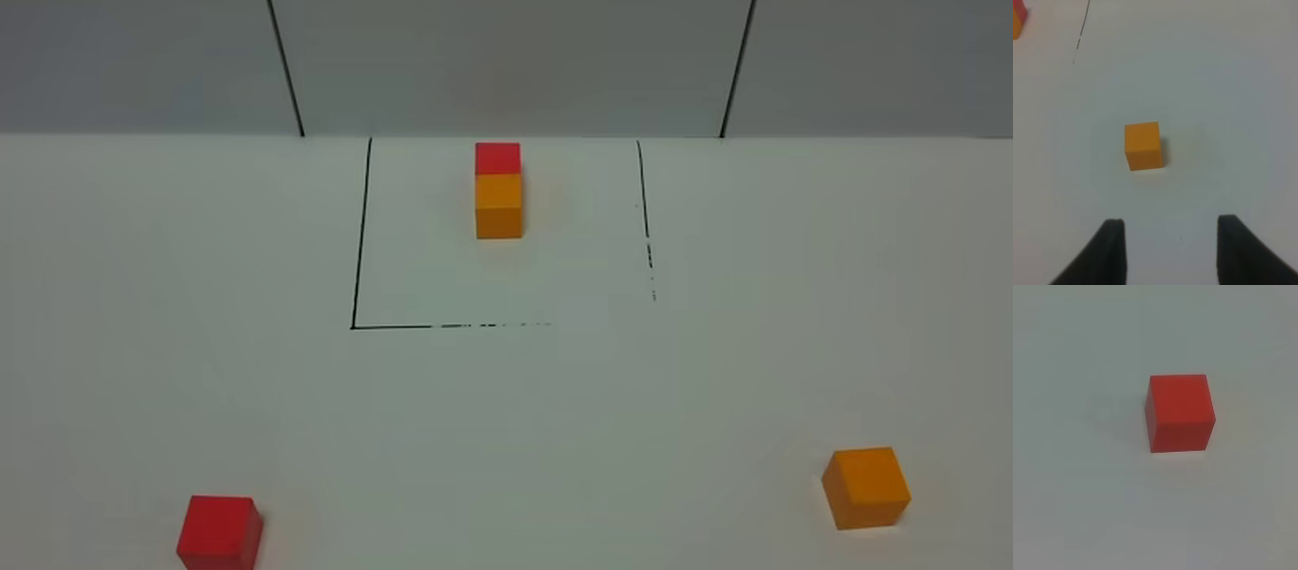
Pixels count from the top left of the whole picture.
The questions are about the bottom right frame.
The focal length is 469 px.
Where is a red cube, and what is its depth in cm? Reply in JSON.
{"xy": [1181, 412], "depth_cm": 34.1}
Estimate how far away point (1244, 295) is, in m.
0.470
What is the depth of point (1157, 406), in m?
0.344
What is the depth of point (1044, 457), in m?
0.357
